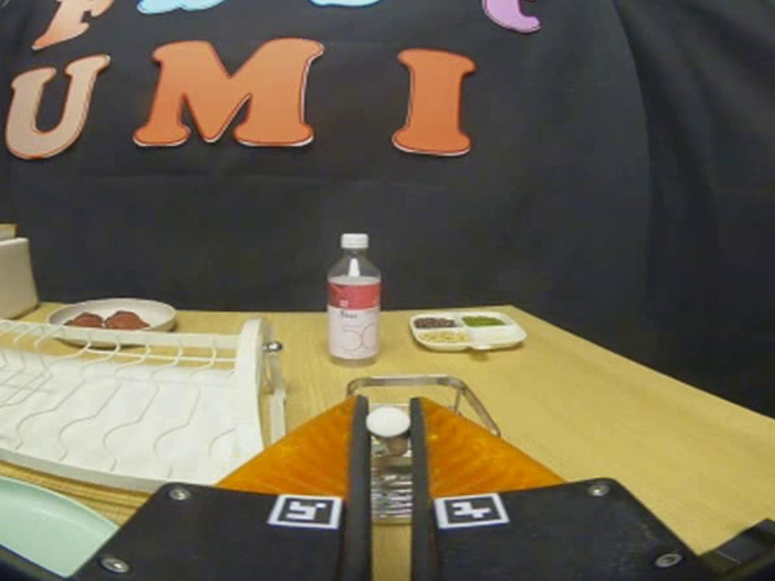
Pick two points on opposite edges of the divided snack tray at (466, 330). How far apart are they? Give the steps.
Actual size ≈ 16.7 cm
Edges: (410, 332), (525, 332)
Apparent size = 525 − 410 = 115 px
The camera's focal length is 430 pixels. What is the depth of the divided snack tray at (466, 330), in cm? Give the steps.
Distance from the camera = focal length × actual size ÷ apparent size = 430 × 16.7 ÷ 115 = 62.4 cm
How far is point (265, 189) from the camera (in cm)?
73.9
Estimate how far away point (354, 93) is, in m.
0.738
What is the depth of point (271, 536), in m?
0.059
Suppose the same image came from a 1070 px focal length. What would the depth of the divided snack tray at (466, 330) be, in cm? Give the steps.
Distance from the camera = focal length × actual size ÷ apparent size = 1070 × 16.7 ÷ 115 = 155.4 cm
